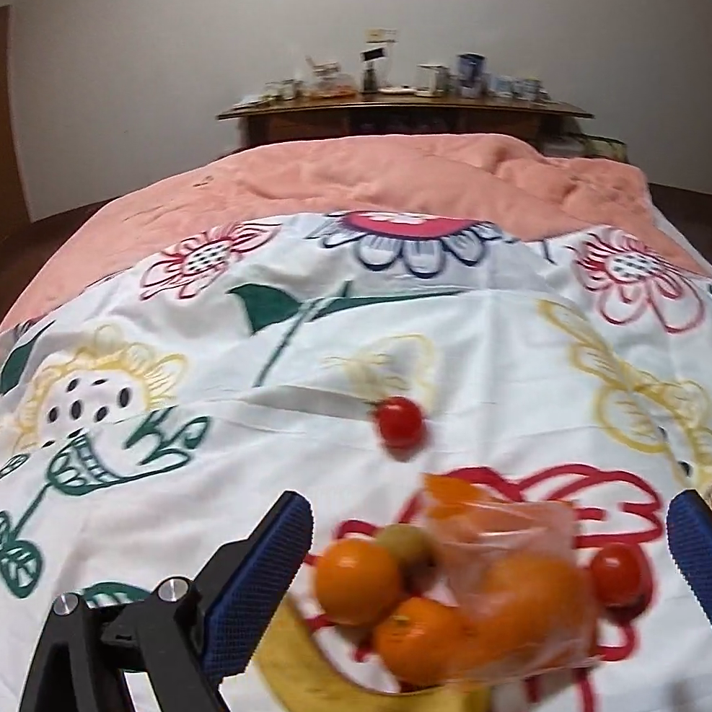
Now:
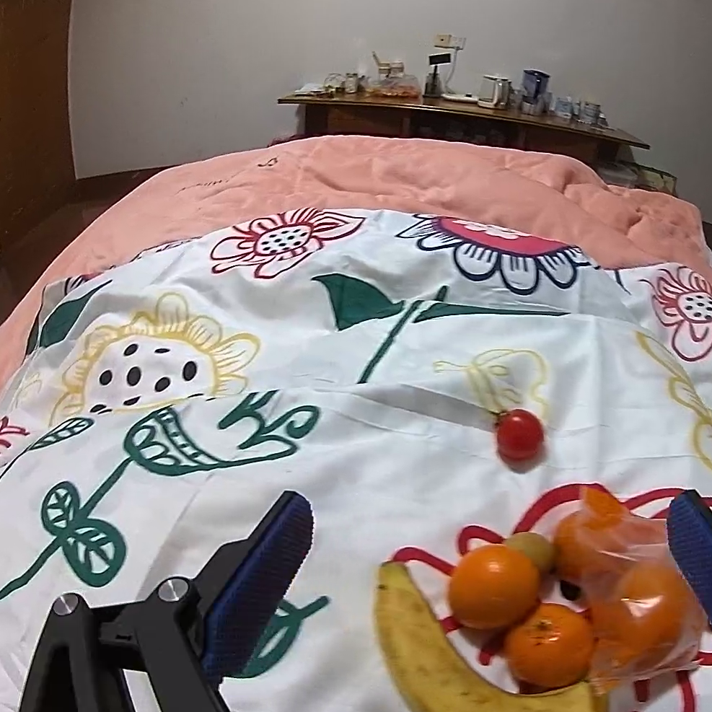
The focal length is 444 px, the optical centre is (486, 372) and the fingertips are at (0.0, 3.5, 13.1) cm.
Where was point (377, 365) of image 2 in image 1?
[271, 369]
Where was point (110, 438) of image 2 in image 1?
[37, 469]
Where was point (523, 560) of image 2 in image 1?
[376, 554]
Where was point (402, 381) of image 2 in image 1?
[284, 382]
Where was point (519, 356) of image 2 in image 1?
[404, 342]
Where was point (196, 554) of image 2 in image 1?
[97, 562]
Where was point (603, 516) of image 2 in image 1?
[450, 503]
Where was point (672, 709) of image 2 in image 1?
[569, 710]
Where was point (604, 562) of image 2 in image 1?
[452, 553]
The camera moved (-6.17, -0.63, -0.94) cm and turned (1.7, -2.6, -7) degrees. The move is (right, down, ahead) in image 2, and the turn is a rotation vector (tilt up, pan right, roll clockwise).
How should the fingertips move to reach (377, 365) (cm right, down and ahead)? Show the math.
Same point in image 1: (271, 369)
Lens distortion: too large to triangulate
Depth ~ 30.5 cm
Right of the camera = (x - centre x) * depth / focal length = (377 - 486) * 30.5 / 444 = -7.5 cm
Down from the camera = (y - centre y) * depth / focal length = (365 - 372) * 30.5 / 444 = -0.5 cm
Offset = (right, down, depth) - fingertips = (-7.5, -0.5, 30.5) - (0.0, 3.5, 13.1) = (-7.5, -4.0, 17.4) cm
Would the fingertips close on that exact spot? no
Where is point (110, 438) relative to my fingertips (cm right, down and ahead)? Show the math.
Same point in image 1: (37, 469)
Lens distortion: too large to triangulate
Depth ~ 17.5 cm
Right of the camera ~ -20.4 cm
Down from the camera ~ 3.6 cm
Offset = (right, down, depth) - fingertips = (-20.4, 3.6, 17.5) - (0.0, 3.5, 13.1) = (-20.4, 0.1, 4.4) cm
Would the fingertips close on that exact spot? no
